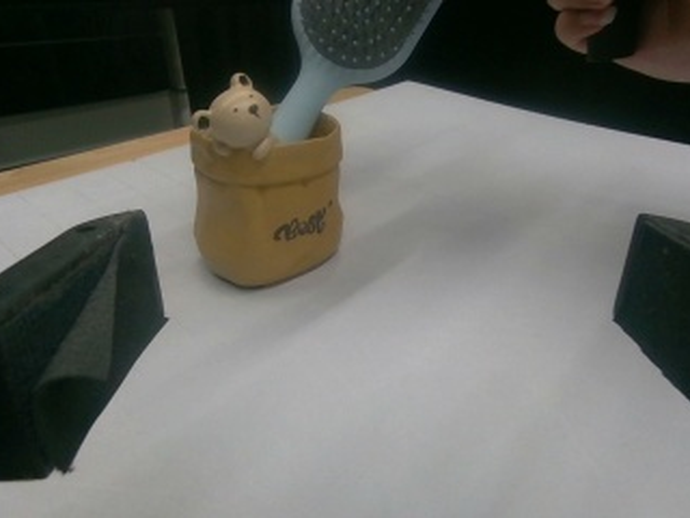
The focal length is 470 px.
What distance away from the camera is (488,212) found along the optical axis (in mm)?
497

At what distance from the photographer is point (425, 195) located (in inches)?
20.76

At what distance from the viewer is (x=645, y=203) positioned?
1.726ft

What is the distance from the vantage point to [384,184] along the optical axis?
0.547 meters

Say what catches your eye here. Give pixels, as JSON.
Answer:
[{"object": "small bear", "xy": [233, 111]}]

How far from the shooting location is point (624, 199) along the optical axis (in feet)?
1.746

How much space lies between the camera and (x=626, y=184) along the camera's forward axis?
56.6cm

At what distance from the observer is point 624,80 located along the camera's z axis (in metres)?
0.738

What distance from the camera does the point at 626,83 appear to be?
73.7 centimetres
